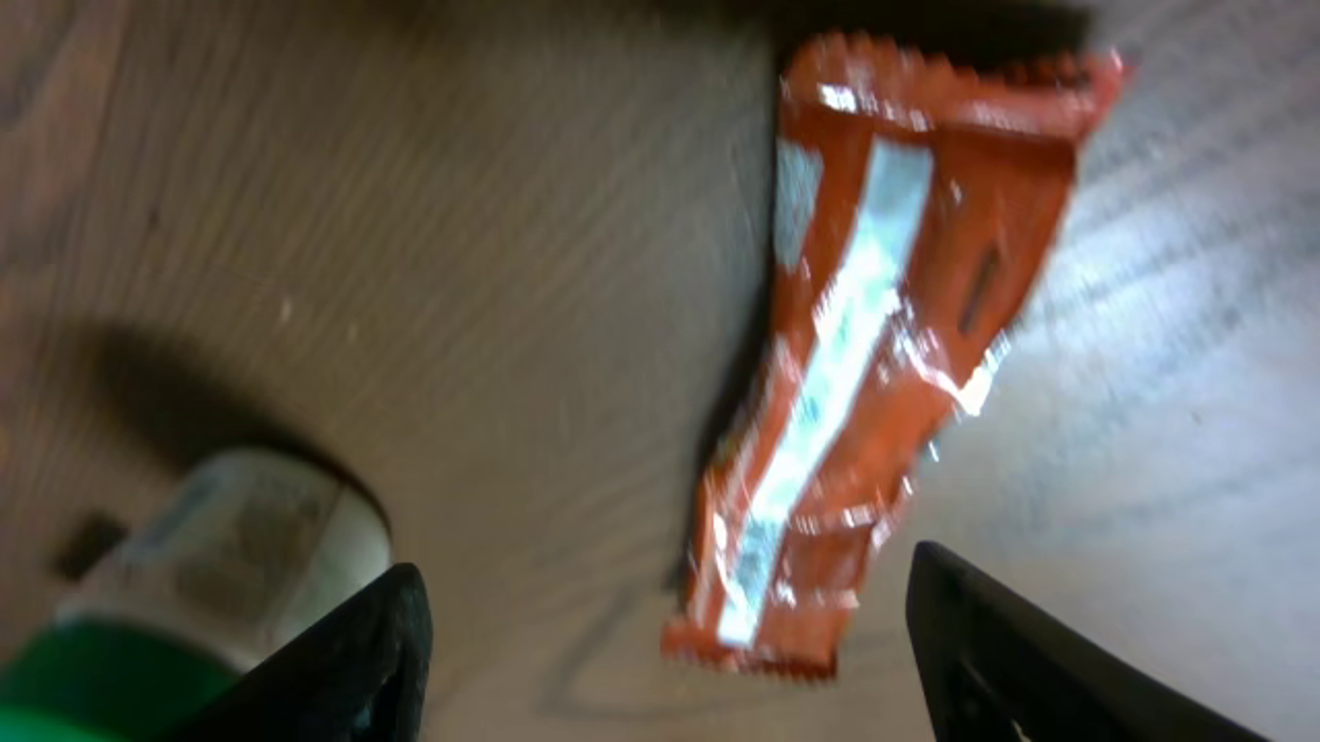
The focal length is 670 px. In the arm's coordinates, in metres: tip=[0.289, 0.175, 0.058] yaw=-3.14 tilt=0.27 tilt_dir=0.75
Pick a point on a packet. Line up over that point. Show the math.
Packet: at (929, 151)
Where the gripper would land: (717, 344)
Gap right in the image ~ 0.033 m
Gap up in the image ~ 0.051 m
Image right, in the arm's axes = (cos(yaw), sin(yaw)) = (cos(-3.14), sin(-3.14)) = (-1.000, -0.002)
Image up, in the arm's axes = (-sin(yaw), cos(yaw)) = (0.002, -1.000)
Move = gap right * image right + gap up * image up = 0.033 * (-1.000, -0.002) + 0.051 * (0.002, -1.000) = (-0.033, -0.051) m
New position = tip + move = (0.289, 0.175) + (-0.033, -0.051) = (0.256, 0.124) m
Distance to move = sqrt((-0.033)**2 + (-0.051)**2) = 0.061 m
Lined up before the move (within 0.02 m)? 0.061 >= 0.02, so no
